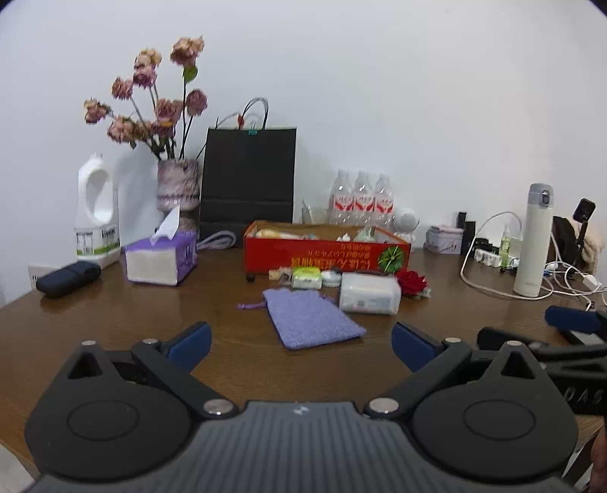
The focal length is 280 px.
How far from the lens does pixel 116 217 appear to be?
52.3 cm

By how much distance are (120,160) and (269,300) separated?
0.803 metres

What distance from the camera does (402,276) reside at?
466mm

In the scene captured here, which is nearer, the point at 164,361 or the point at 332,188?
the point at 164,361

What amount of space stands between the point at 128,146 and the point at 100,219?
1.465 feet

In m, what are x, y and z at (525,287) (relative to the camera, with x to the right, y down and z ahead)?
(0.454, 0.067, 0.444)

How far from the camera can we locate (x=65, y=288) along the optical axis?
34.0 centimetres

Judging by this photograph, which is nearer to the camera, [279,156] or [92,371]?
[92,371]

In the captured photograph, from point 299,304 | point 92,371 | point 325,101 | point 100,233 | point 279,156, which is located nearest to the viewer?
point 92,371

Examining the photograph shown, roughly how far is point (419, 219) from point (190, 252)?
27.72 inches

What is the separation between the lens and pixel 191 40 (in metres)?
0.463

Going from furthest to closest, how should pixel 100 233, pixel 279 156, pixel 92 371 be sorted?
pixel 279 156
pixel 100 233
pixel 92 371

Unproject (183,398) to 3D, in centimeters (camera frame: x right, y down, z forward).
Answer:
(-3.0, 3.6, 6.0)

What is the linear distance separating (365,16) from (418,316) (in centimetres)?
95.2

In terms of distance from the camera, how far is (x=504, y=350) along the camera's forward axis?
0.248 ft

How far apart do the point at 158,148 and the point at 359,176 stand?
0.588m

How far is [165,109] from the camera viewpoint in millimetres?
569

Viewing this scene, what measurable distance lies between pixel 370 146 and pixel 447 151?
27.9 centimetres

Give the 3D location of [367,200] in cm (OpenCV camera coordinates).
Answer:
(18.7, -15.9, 80.4)

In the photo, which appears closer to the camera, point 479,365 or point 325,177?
point 479,365

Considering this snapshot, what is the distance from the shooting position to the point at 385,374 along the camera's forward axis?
252 mm

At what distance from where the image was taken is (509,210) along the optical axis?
2.852 feet

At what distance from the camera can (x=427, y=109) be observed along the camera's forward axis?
0.783 m
